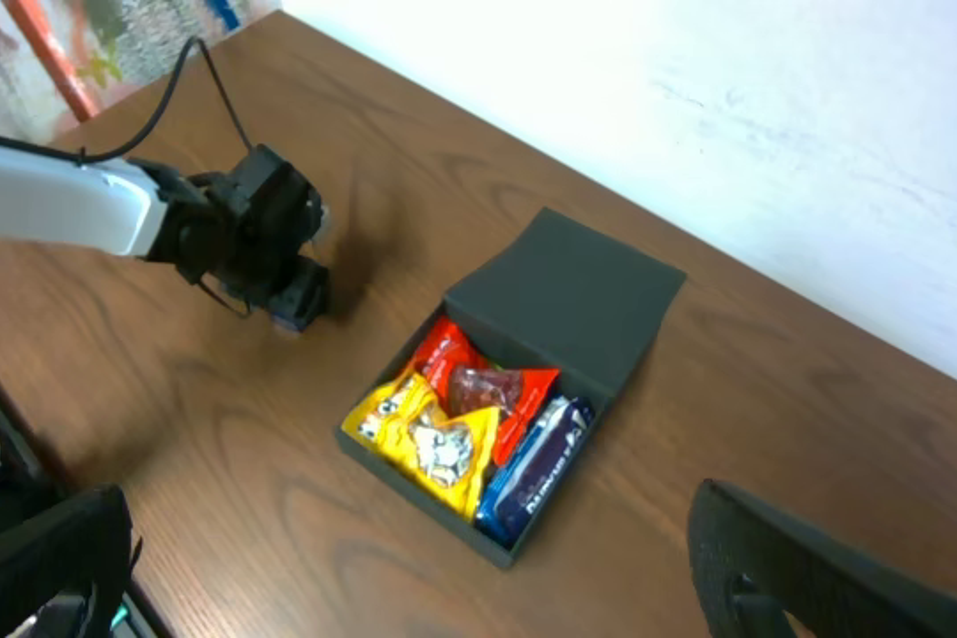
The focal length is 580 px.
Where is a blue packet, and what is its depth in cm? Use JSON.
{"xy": [521, 484], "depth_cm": 51.6}
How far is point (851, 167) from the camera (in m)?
0.56
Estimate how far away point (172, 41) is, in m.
1.02
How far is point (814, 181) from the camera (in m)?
0.60
